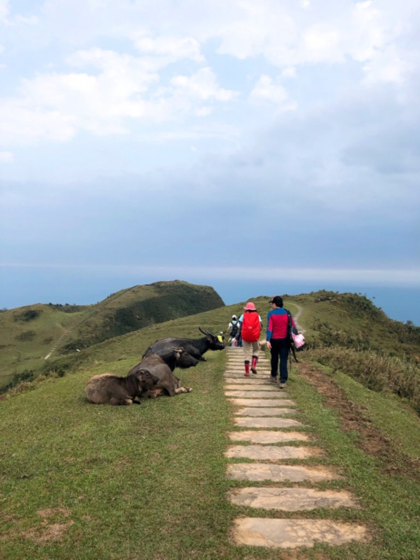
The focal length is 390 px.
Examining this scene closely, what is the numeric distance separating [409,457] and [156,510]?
4.77 meters

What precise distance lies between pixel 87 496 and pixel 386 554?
11.9ft

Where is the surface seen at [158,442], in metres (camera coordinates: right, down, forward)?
(-0.91, 2.89, 6.90)

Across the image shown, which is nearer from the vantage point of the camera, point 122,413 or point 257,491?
point 257,491

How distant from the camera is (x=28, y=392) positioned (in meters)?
12.0

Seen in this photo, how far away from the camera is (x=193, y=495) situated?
522 cm

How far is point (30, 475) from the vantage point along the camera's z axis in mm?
5688

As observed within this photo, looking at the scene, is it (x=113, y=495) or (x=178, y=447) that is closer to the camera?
(x=113, y=495)

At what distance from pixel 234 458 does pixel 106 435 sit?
241 centimetres

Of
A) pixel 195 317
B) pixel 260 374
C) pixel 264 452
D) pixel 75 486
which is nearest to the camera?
pixel 75 486

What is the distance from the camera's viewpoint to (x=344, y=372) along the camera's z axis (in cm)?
1527

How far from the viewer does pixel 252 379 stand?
1216 cm

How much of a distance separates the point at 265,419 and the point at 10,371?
51.6 m

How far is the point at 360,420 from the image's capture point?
28.6 feet

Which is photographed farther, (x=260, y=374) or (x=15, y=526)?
(x=260, y=374)

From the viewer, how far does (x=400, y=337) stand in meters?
40.4

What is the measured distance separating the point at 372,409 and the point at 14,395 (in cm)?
1067

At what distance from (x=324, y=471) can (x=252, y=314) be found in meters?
6.38

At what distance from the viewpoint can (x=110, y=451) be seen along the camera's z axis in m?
6.40

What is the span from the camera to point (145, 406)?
356 inches

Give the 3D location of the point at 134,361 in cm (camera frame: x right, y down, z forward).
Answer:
(-309, 336, 1595)

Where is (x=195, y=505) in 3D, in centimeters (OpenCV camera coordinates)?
(-19, 290, 499)

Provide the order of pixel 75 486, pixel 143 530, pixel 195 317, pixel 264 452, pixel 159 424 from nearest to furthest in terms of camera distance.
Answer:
pixel 143 530 < pixel 75 486 < pixel 264 452 < pixel 159 424 < pixel 195 317
